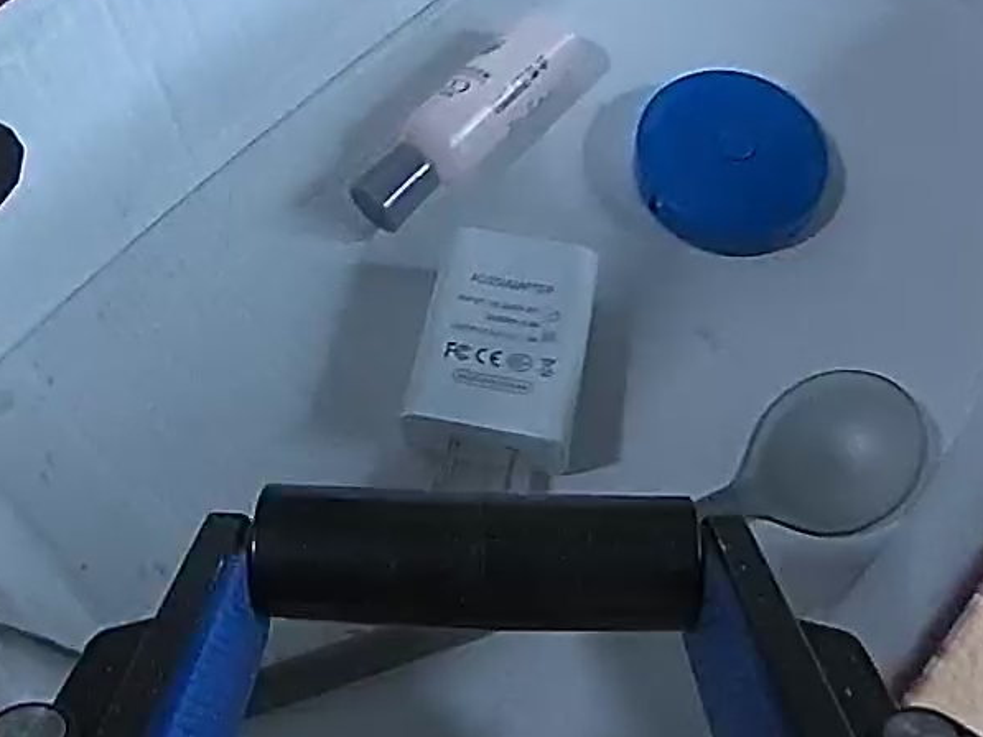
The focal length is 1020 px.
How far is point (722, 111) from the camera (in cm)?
25.0
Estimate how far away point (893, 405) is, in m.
0.211
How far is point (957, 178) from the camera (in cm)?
25.6
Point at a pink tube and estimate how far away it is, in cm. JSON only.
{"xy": [493, 106], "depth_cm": 24.9}
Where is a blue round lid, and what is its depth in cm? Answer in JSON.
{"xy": [728, 160], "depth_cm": 24.4}
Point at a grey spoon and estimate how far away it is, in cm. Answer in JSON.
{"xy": [845, 449], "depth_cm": 20.8}
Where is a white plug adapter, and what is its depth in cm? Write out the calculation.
Position in the image: (506, 361)
Opposite edges: (424, 327), (583, 363)
Span in pixels = sqrt((583 - 424)**2 + (363 - 327)**2) = 163 px
Physical span ~ 3.4 cm
Distance from the camera = focal length * physical span / span in pixels = 1020 * 3.4 / 163 = 21.3 cm
